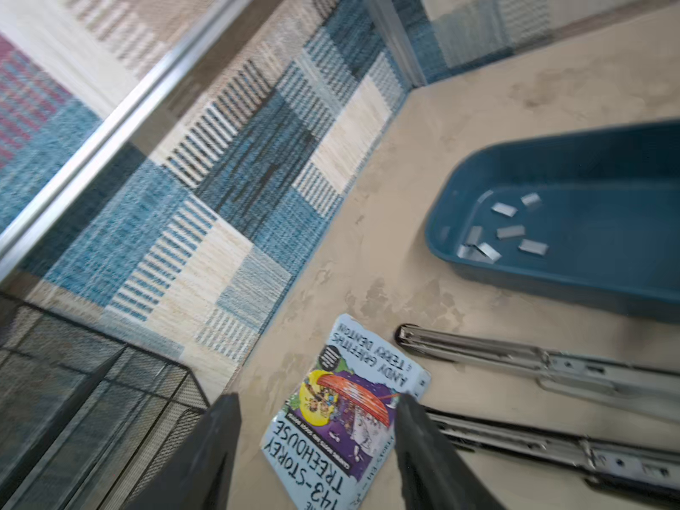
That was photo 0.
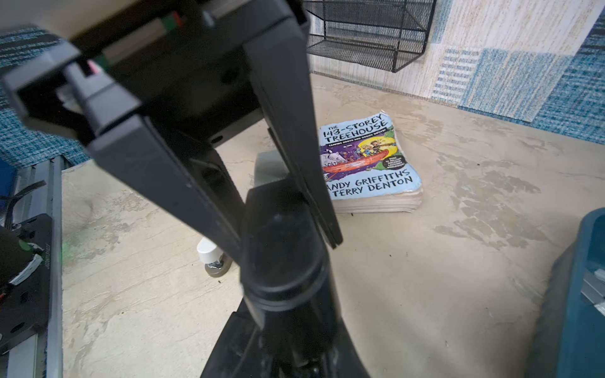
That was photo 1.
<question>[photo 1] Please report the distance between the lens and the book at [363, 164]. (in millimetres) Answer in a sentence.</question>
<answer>The camera sees the book at [363, 164] at a depth of 318 millimetres.</answer>
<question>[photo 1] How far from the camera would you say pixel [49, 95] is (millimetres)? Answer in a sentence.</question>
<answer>Measured from the camera, pixel [49, 95] is 66 millimetres away.</answer>
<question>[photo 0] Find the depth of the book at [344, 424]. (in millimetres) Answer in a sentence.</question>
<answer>The distance between the camera and the book at [344, 424] comes out to 337 millimetres.</answer>
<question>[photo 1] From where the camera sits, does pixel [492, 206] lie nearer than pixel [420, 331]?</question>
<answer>No.</answer>
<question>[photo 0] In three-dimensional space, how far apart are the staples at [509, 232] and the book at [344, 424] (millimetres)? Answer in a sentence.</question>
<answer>In the real scene, the staples at [509, 232] and the book at [344, 424] are separated by 290 millimetres, point to point.</answer>
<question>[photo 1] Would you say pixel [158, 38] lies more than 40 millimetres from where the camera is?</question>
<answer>Yes.</answer>
